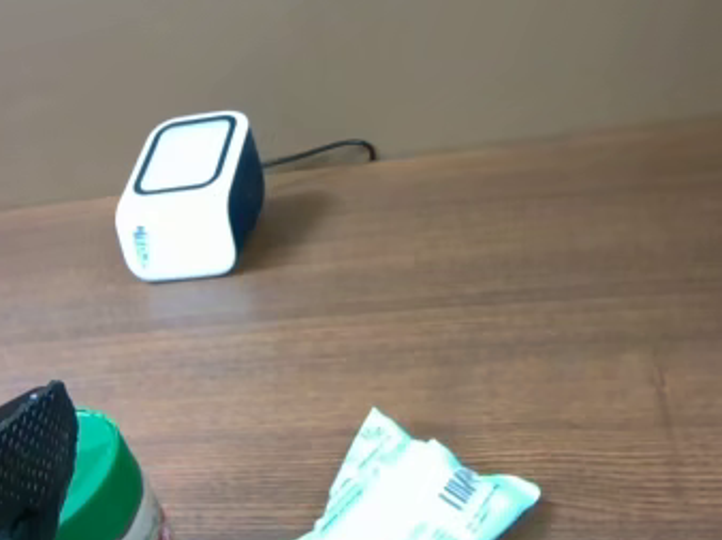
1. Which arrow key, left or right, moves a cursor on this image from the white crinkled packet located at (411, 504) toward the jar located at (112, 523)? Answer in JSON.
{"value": "left"}
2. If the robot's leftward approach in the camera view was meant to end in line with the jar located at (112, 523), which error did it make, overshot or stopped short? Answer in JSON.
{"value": "stopped short"}
